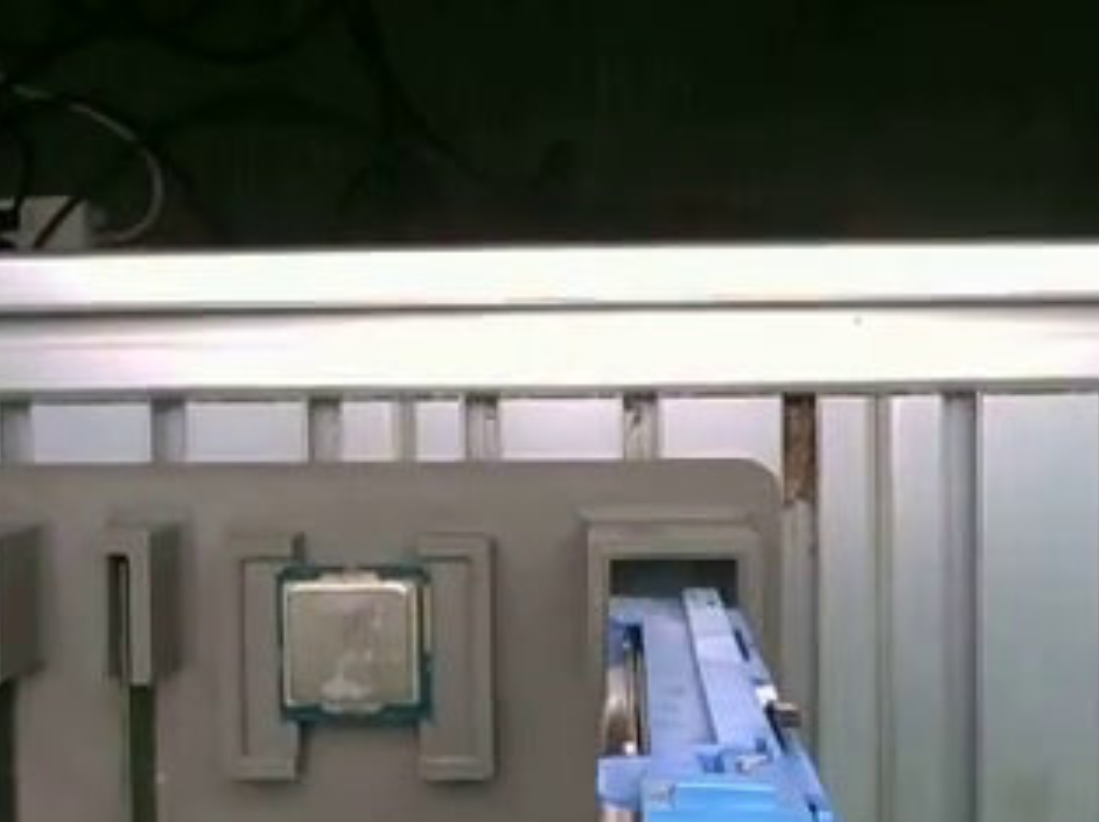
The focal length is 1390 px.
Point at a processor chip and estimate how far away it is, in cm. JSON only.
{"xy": [351, 624], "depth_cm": 32.9}
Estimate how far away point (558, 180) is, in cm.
117.4
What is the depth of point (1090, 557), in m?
0.346
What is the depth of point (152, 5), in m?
1.183
